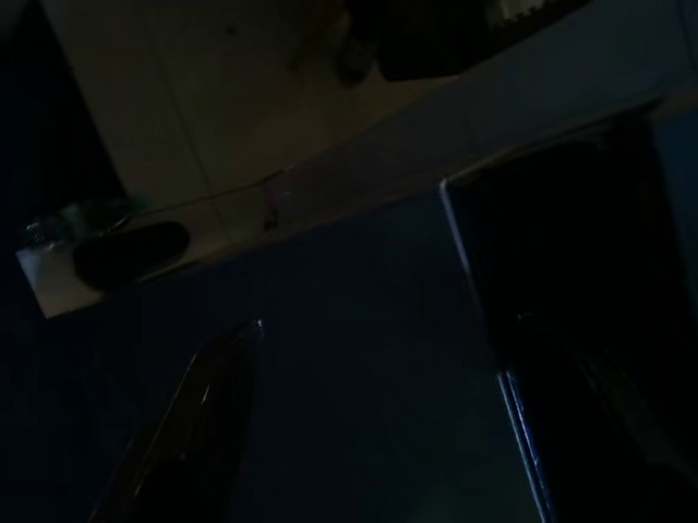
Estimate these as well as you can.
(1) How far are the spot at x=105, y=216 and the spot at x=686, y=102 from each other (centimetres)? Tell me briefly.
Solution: I get 86.3 centimetres.
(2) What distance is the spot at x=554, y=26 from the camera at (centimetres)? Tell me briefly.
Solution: That's 59.6 centimetres.
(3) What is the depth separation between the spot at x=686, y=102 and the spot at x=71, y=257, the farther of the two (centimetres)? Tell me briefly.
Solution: Roughly 68.4 centimetres farther from the camera.
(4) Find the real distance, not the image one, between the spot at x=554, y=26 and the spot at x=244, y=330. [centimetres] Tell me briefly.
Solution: ~66.9 centimetres
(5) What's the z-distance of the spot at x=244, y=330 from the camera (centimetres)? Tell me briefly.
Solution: About 10.2 centimetres.
